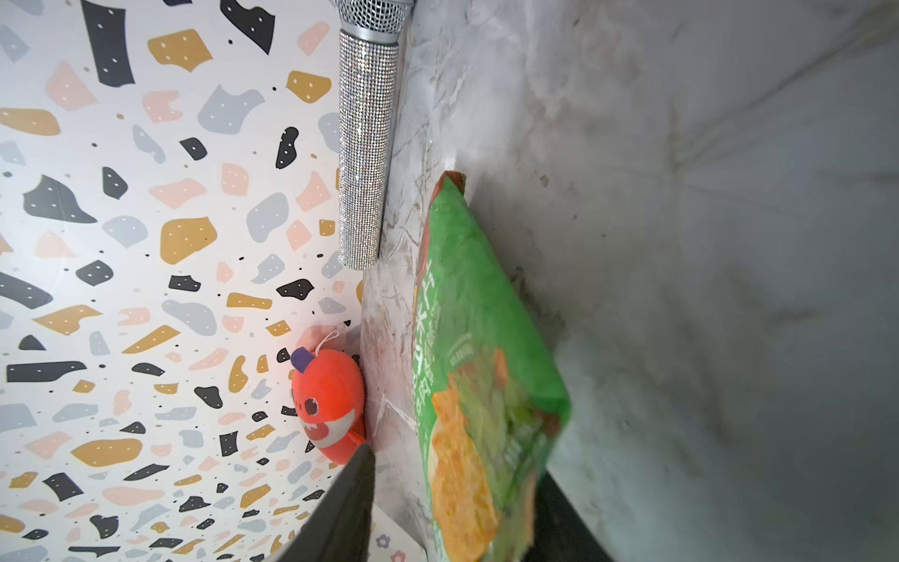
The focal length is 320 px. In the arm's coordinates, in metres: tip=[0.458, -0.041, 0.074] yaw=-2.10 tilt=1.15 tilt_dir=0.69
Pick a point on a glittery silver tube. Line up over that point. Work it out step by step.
Glittery silver tube: at (364, 145)
Spot straight below the gripper: (573, 412)
Gap right in the picture ≈ -0.175 m
Gap up in the picture ≈ 0.123 m
Picture right, in the arm's axes = (cos(yaw), sin(yaw)) = (cos(-2.10), sin(-2.10)) = (-0.505, -0.863)
Picture up, in the arm's axes = (-sin(yaw), cos(yaw)) = (0.863, -0.505)
Move = gap right × picture right + gap up × picture up = -0.175 × (-0.505, -0.863) + 0.123 × (0.863, -0.505) = (0.195, 0.089) m
New position = tip + move = (0.458, -0.041) + (0.195, 0.089) = (0.653, 0.048) m
Length of the move = √(0.195² + 0.089²) = 0.214 m
Already lined up (within 0.02 m)? 0.214 ≥ 0.02, so no
